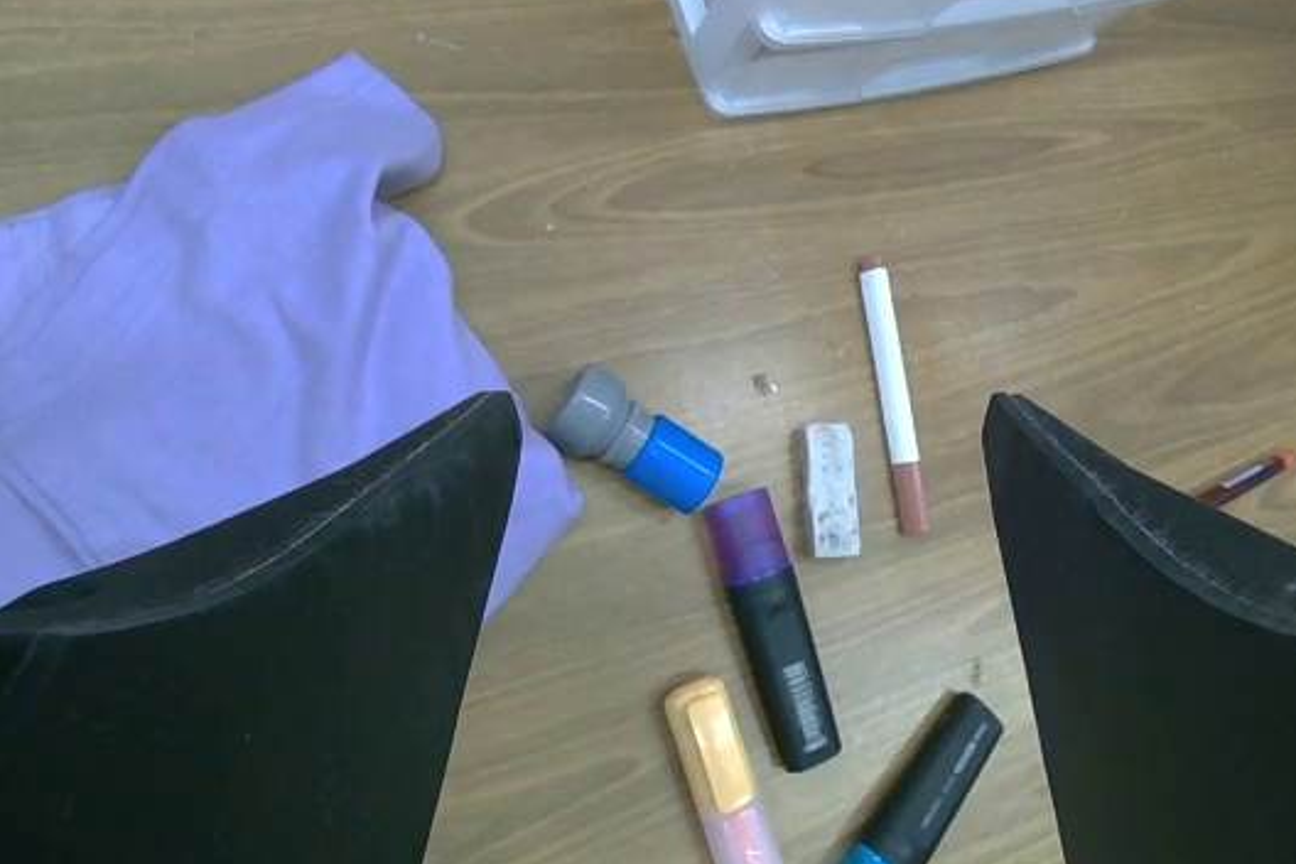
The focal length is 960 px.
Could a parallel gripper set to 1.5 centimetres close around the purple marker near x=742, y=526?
No.
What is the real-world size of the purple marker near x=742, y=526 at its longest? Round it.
10 centimetres.
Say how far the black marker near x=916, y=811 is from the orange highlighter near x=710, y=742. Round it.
9 centimetres.
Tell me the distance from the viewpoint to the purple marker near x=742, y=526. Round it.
37 centimetres.
